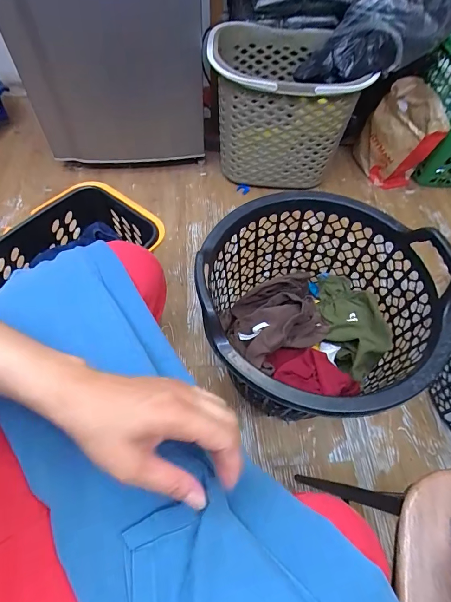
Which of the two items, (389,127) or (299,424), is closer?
(299,424)

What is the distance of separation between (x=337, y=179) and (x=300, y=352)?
84.8 centimetres

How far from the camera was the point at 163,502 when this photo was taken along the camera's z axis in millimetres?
305

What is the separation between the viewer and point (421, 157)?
118.5 cm

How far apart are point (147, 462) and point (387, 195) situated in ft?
4.273

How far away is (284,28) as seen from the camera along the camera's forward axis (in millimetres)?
1092

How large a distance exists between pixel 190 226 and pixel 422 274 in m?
0.684

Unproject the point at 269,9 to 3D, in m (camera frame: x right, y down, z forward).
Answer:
(0.127, -0.845, 1.049)

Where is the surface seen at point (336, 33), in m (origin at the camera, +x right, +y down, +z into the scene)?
(0.325, -0.781, 1.055)

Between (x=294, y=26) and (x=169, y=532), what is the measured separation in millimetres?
1322

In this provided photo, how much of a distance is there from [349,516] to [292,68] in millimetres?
1254

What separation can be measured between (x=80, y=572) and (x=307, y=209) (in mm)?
716

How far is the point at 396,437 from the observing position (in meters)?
0.854

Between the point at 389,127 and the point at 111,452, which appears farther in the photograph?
the point at 389,127

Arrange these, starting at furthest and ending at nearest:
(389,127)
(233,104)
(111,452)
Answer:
(389,127), (233,104), (111,452)

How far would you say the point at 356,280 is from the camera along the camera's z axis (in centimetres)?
86.7

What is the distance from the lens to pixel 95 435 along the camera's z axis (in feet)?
0.841

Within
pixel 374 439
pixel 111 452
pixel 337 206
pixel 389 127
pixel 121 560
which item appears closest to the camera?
pixel 111 452

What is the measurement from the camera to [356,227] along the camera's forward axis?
79.0 centimetres

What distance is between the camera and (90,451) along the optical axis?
0.255 meters

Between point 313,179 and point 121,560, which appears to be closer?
point 121,560

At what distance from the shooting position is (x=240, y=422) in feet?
2.754

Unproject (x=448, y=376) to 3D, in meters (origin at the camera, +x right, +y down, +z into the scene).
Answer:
(0.502, 0.169, 0.812)
